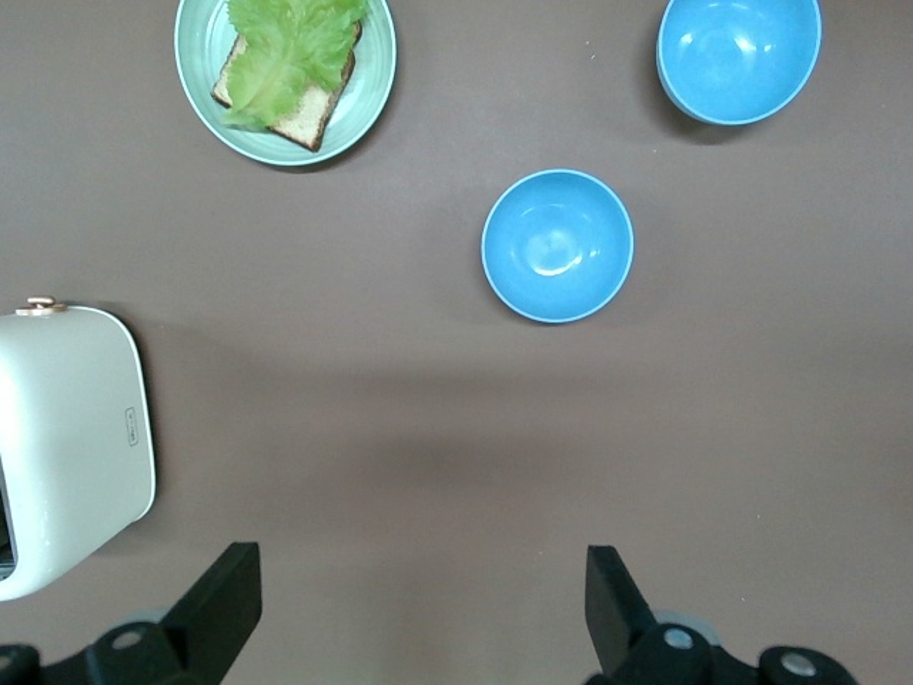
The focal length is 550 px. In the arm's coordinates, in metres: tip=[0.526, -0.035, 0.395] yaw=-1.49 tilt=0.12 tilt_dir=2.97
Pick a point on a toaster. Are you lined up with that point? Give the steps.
Toaster: at (77, 470)
Spot straight below the gripper: (462, 330)
Gap right in the image ≈ -0.320 m
Gap up in the image ≈ -0.093 m
Image right, in the arm's axes = (cos(yaw), sin(yaw)) = (cos(-1.49), sin(-1.49)) = (0.081, -0.997)
Image up, in the arm's axes = (-sin(yaw), cos(yaw)) = (0.997, 0.081)
Move = gap right · image right + gap up · image up = -0.320 · (0.081, -0.997) + (-0.093) · (0.997, 0.081) = (-0.119, 0.312) m
New position = tip + move = (0.526, -0.035) + (-0.119, 0.312) = (0.407, 0.277) m
Distance to move = √((-0.119)² + 0.312²) = 0.334 m
Lined up (within 0.02 m)? 0.334 ≥ 0.02, so no
